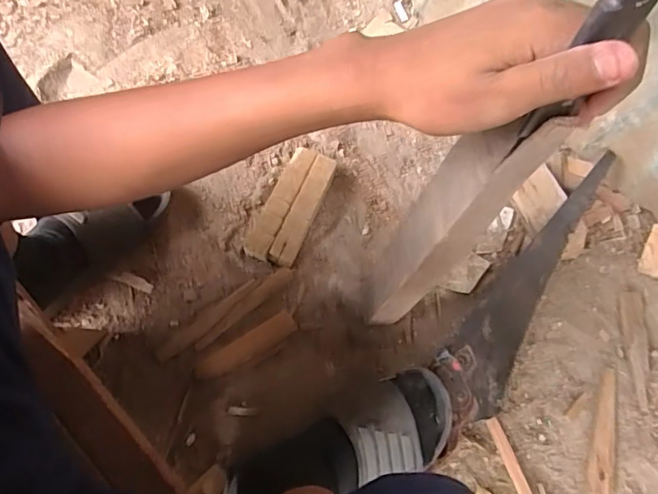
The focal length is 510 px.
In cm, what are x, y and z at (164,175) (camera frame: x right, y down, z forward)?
(-10.1, -4.4, 30.2)

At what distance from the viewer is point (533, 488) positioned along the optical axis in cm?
65.2

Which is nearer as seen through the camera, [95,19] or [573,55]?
[573,55]

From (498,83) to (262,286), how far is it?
47.3cm

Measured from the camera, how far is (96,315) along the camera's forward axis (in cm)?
61.2

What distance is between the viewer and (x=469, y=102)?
0.776 feet

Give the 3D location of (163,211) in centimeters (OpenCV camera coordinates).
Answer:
(-21.5, -4.7, 64.7)

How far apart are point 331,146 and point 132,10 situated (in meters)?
0.38

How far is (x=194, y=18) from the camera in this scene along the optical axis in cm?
76.8

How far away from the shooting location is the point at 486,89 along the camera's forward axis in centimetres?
23.0

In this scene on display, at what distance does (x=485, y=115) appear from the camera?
237mm

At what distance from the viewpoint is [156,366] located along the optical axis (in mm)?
603

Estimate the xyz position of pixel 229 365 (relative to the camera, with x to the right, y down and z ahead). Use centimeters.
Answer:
(-12.0, 14.0, 61.5)

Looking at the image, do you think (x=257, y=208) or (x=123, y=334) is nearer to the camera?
(x=123, y=334)

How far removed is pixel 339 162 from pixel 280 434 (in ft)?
1.19

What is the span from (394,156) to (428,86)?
50.1 cm

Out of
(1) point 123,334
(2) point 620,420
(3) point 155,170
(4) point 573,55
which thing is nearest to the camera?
(4) point 573,55

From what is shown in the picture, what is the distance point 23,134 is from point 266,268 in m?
0.41

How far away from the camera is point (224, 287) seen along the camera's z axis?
0.65 meters

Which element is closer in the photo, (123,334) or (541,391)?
(123,334)

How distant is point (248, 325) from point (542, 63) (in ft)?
1.61

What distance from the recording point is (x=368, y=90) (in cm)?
25.2

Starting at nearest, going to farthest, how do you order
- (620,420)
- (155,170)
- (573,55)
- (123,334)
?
1. (573,55)
2. (155,170)
3. (123,334)
4. (620,420)
